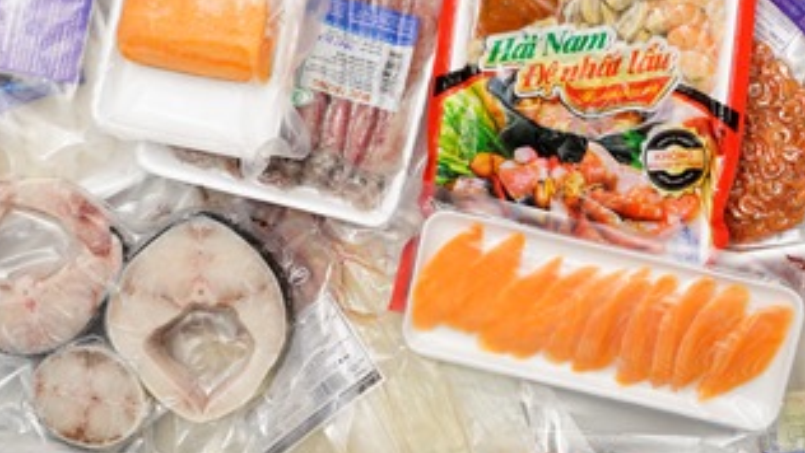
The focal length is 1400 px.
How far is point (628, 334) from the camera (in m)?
0.864
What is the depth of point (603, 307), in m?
0.864
